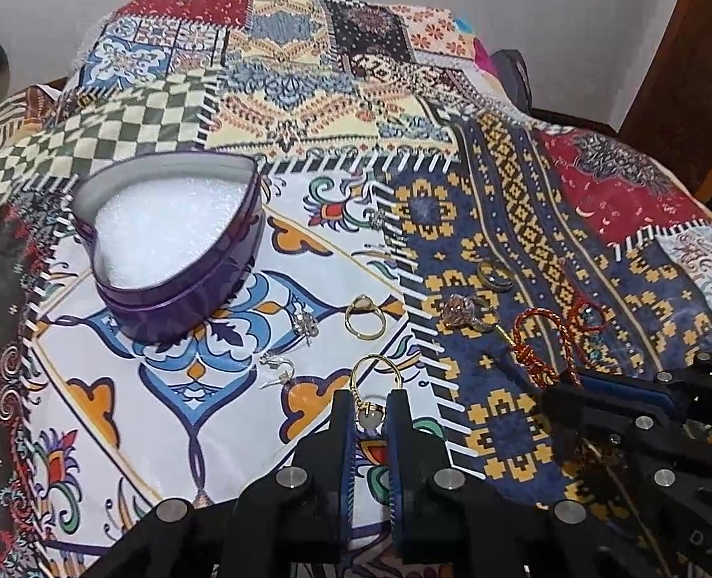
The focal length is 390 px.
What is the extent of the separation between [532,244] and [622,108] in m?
2.200

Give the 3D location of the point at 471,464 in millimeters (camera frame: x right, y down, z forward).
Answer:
(45, 68, 136)

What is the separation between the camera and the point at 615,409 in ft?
0.369

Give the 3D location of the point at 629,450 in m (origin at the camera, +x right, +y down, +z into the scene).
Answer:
(0.087, 0.051, 0.094)

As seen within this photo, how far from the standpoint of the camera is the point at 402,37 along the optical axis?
0.589 meters

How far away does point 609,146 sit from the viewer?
0.288 meters

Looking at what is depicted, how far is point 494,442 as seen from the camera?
0.143 m

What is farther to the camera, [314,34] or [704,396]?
[314,34]

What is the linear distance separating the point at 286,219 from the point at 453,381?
4.77 inches

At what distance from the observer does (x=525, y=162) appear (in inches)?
10.57

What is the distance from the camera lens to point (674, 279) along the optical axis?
0.180m

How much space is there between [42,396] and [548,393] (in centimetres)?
21.6

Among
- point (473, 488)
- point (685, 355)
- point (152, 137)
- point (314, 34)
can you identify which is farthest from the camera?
point (314, 34)

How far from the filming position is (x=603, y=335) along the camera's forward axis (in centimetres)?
19.3

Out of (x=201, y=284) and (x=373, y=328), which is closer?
(x=201, y=284)

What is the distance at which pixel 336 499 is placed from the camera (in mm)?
73

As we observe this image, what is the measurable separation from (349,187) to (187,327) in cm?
12.9

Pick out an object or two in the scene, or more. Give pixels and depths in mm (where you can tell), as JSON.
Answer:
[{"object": "gold ring", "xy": [376, 380]}, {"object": "purple heart tin", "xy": [175, 252], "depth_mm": 157}]
